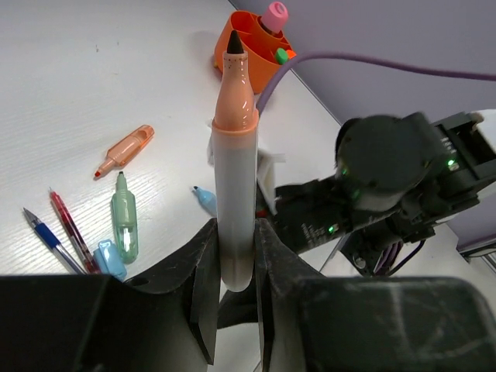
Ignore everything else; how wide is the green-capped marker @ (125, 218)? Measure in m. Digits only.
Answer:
0.026
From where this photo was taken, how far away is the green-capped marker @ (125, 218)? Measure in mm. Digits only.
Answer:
357
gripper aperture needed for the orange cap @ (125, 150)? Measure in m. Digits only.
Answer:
0.027
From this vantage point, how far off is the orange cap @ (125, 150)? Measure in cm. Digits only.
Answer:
40.2
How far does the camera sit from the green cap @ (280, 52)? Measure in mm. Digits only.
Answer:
556
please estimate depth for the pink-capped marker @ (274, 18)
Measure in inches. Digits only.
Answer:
21.3
